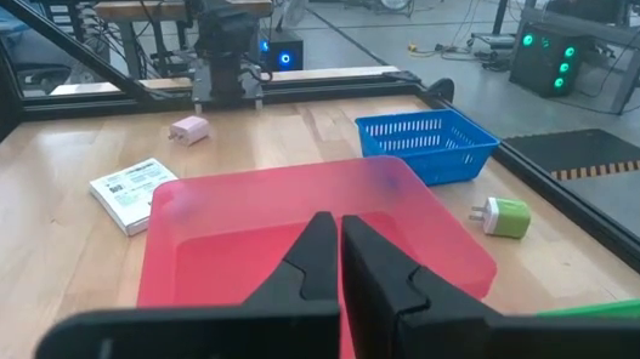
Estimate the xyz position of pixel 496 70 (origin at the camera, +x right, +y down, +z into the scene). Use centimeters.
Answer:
(170.6, -105.6, 384.2)

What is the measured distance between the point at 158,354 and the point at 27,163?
0.63 meters

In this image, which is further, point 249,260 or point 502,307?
point 249,260

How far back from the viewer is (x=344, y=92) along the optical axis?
0.76 metres

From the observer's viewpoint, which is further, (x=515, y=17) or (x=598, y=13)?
(x=515, y=17)

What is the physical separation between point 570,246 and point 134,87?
667 millimetres

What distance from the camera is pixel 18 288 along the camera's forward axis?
13.60 inches

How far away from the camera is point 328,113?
0.70 m

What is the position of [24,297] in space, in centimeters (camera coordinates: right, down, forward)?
(-25.8, 10.3, 33.7)

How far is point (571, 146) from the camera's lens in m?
2.55

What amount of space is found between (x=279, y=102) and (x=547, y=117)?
284.7 centimetres

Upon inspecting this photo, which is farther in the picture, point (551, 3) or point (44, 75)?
point (551, 3)

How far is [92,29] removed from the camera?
1803 mm

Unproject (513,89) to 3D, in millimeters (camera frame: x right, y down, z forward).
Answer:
(1680, -790, 3457)

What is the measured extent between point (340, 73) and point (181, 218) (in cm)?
57.0

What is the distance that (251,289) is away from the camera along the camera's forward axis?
0.35 meters

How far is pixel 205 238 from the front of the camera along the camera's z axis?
409 mm

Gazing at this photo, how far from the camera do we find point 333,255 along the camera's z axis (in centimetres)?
7.8

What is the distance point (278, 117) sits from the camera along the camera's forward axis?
0.68 meters

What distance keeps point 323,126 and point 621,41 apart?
326.3cm

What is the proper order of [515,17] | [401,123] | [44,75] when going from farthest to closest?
[515,17] > [44,75] > [401,123]

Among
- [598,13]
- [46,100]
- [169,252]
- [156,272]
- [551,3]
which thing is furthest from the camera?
[551,3]

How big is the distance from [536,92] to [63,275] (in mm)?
3757
